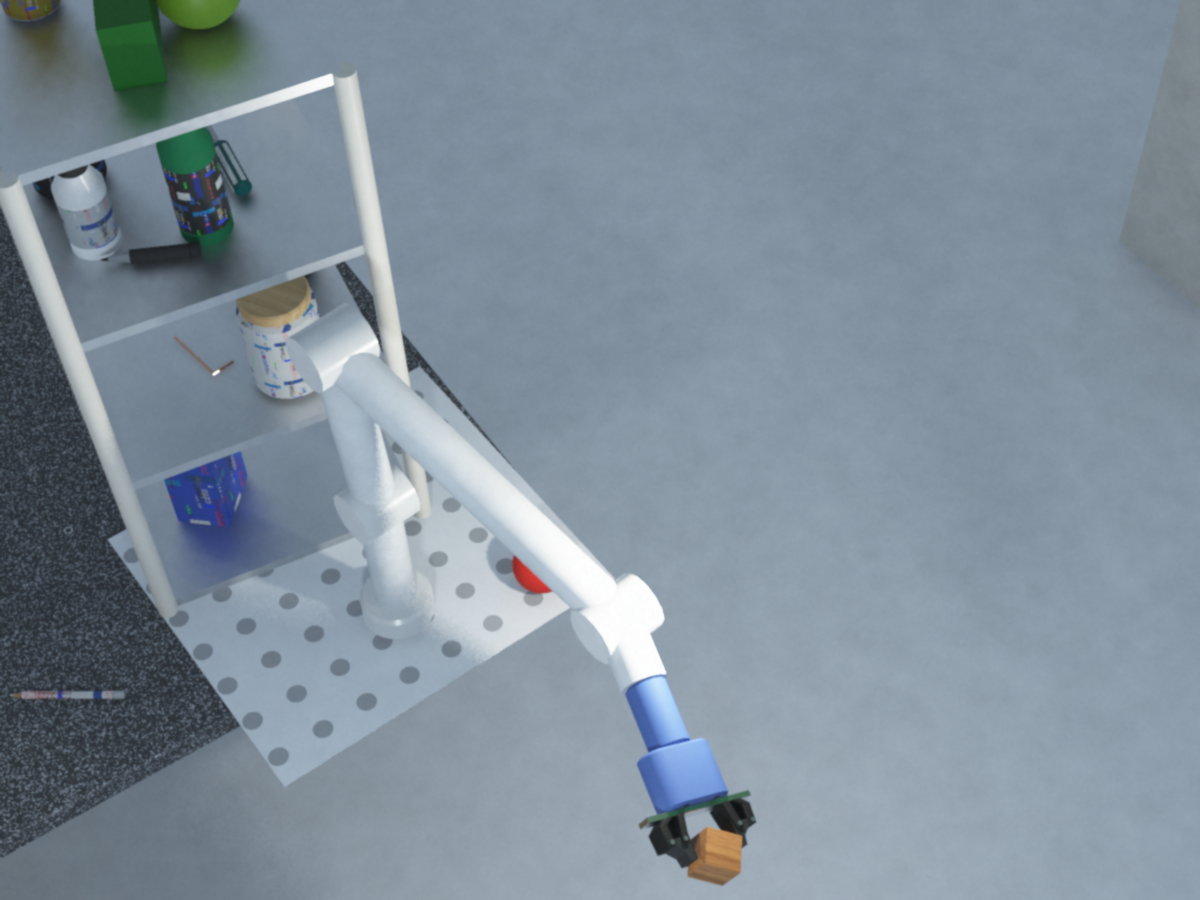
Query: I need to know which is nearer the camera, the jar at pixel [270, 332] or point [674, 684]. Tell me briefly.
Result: The nearer one is the jar at pixel [270, 332].
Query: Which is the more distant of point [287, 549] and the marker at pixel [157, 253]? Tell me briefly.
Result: Probably point [287, 549].
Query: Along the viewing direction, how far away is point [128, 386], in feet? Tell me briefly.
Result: Around 6.6 ft.
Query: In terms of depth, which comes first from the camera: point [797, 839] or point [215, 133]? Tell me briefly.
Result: Looks like point [215, 133].
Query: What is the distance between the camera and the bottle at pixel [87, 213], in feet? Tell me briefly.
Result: I'd estimate 5.9 ft.
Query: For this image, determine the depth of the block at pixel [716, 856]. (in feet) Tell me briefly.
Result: It's about 5.5 ft away.
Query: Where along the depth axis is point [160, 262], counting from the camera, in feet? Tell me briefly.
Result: Maybe 6.0 ft.
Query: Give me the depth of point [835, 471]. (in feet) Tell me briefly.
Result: 9.9 ft.
